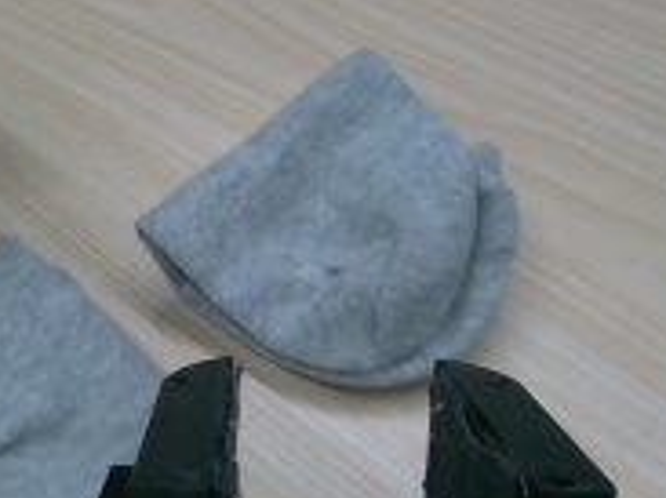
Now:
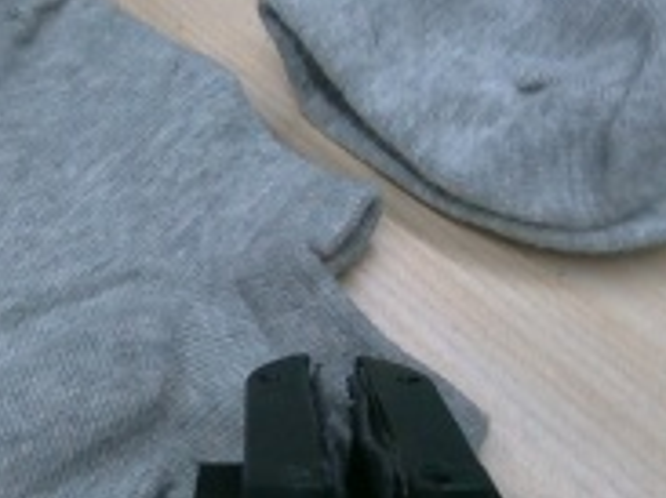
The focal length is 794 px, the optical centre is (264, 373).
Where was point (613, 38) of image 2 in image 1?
[379, 237]
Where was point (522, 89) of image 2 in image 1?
[328, 271]
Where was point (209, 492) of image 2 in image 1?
on the gripper
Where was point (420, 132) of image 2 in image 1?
[253, 312]
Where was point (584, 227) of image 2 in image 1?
[368, 371]
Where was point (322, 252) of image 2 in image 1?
hidden
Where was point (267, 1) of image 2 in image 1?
[141, 229]
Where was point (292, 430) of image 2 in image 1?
on the gripper
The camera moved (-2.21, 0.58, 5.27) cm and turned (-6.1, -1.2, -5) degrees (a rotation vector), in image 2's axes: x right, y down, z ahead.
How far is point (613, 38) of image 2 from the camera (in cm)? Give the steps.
In image 1: (379, 237)
Lens distortion: small
Corrected for the turn = (379, 237) rotated by (6.1, 1.2, 5) degrees = (414, 159)
Shift in x = 414 - 613 = -199 px
Pixels from centre = 414 - 264 = 150 px
Depth = (focal length · move right - pixels from centre · move ahead) / shift = (794 · (-2.21) - 150 · 5.27) / (-199) = (-1754.74 - 790.5) / (-199) = -2545.24 / (-199) = 12.8 cm
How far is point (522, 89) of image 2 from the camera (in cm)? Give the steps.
In image 1: (328, 271)
Lens distortion: small
Corrected for the turn = (328, 271) rotated by (6.1, 1.2, 5) degrees = (359, 190)
Shift in x = 359 - 522 = -163 px
Pixels from centre = 359 - 264 = 95 px
Depth = (focal length · move right - pixels from centre · move ahead) / shift = (794 · (-2.21) - 95 · 5.27) / (-163) = (-1754.74 - 500.65) / (-163) = -2255.39 / (-163) = 13.8 cm
